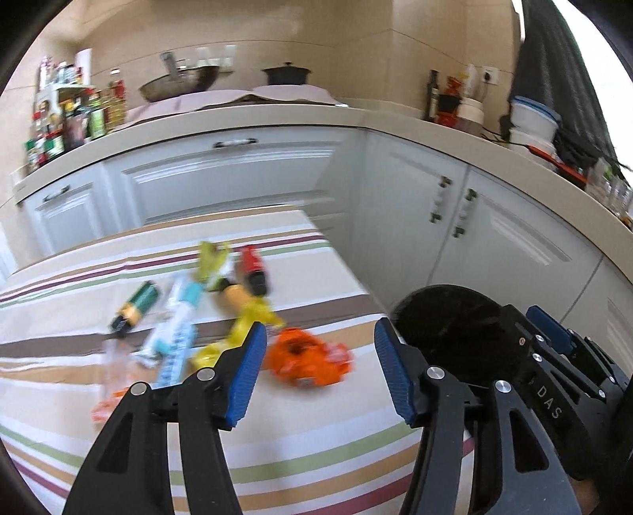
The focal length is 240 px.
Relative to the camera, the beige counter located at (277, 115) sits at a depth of 0.55 m.
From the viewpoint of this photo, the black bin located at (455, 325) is 0.39 m away.
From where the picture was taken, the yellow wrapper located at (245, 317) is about 0.18 m away.
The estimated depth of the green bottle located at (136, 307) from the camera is 0.19 m.
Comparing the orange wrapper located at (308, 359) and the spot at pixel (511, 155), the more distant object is the spot at pixel (511, 155).
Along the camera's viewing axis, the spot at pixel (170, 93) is 0.52 m out.
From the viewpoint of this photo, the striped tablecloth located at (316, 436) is 0.14 m away.
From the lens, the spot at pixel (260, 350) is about 0.11 m away.
